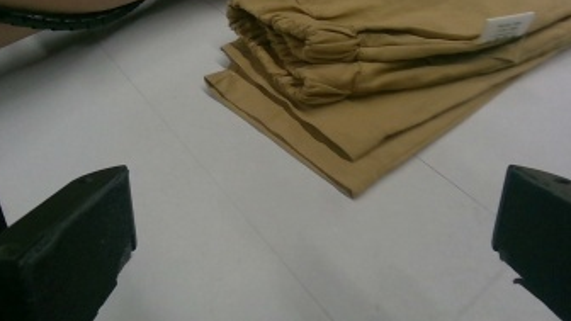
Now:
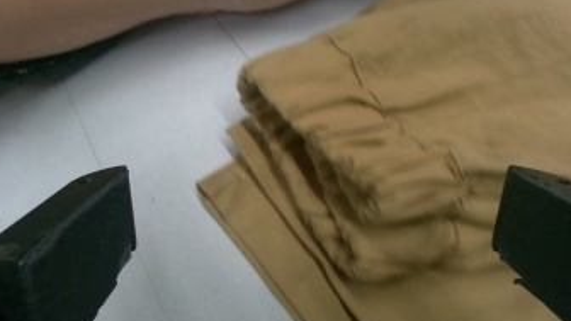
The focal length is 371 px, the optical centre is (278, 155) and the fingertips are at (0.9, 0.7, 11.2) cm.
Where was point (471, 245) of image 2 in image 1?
[368, 70]
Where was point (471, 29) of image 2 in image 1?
out of view
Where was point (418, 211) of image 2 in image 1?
[333, 47]
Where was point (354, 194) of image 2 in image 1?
[298, 47]
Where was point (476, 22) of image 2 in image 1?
out of view
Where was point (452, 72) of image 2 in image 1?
[355, 0]
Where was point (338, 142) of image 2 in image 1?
[286, 20]
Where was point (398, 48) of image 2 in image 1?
out of view
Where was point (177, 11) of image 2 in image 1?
out of view
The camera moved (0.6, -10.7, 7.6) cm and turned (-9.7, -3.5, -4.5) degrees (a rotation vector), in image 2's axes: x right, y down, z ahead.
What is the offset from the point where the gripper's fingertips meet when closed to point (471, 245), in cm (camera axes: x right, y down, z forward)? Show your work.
Same point in image 1: (368, 70)
Lens distortion: small
With the camera's turn undone = (368, 70) rotated by (9.7, 3.5, 4.5) degrees = (408, 7)
Disparity in y = 7 − 245 = -238 px
Pixels from centre = 7 − 155 = -148 px
Depth = (focal length × move down − pixels from centre × move ahead) ÷ disparity = (371 × (-10.7) − (-148) × 7.6) ÷ (-238) = (-3969.7 − (-1124.8)) ÷ (-238) = -2844.9 ÷ (-238) = 12.0 cm
Right of the camera = (x − centre x) × depth ÷ focal length = (471 − 278) × 12.0 ÷ 371 = 6.2 cm
Down from the camera = (y − centre y) × depth ÷ focal length = (245 − 155) × 12.0 ÷ 371 = 2.9 cm
Offset = (right, down, depth) − fingertips = (6.2, 2.9, 12.0) − (0.9, 0.7, 11.2) = (5.3, 2.2, 0.8) cm
Between the fingers? no
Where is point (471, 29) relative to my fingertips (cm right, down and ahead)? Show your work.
Same point in image 1: out of view, so can't triangulate
Depth ≈ 14.8 cm
Right of the camera = (x − centre x) × depth ÷ focal length = (471 − 278) × 14.8 ÷ 371 = 7.7 cm
Down from the camera = (y − centre y) × depth ÷ focal length = (29 − 155) × 14.8 ÷ 371 = -5.0 cm
Offset = (right, down, depth) − fingertips = (7.7, -5.0, 14.8) − (0.9, 0.7, 11.2) = (6.8, -5.7, 3.6) cm
Between the fingers? no
